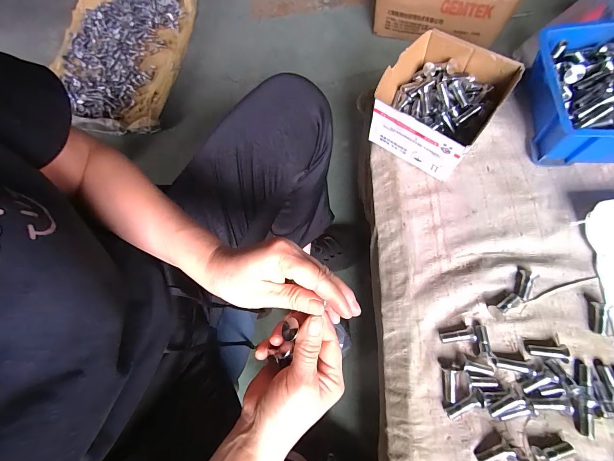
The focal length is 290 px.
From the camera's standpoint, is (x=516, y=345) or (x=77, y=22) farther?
(x=77, y=22)

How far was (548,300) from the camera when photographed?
0.35 m

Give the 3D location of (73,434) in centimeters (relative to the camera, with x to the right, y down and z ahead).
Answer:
(-14.5, 12.7, 18.1)

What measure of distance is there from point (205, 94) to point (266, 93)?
683 mm

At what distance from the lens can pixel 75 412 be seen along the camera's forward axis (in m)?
0.18

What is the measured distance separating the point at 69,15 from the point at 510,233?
1764mm

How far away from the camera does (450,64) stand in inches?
16.26

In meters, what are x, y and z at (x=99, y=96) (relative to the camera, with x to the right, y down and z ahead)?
(-0.701, -0.452, 0.987)

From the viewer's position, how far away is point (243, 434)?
0.766 ft

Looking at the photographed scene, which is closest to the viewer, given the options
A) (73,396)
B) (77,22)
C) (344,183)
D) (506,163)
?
(73,396)

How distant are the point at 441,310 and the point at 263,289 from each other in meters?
0.23

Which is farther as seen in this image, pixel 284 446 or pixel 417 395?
pixel 417 395

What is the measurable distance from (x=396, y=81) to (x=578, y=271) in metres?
0.34

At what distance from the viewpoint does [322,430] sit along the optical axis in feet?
1.97

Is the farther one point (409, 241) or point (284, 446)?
point (409, 241)

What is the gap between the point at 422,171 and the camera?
42.2 cm

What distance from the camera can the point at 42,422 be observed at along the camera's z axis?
0.17m

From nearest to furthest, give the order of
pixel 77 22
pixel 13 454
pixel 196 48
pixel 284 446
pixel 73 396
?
pixel 13 454 < pixel 73 396 < pixel 284 446 < pixel 196 48 < pixel 77 22

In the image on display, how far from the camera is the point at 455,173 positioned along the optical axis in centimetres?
41.7

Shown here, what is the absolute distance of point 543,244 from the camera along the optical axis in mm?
371

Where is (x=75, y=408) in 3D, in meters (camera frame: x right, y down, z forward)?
(-0.145, 0.111, 0.183)

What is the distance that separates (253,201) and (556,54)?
45.8 centimetres

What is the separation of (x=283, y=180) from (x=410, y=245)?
0.19 m
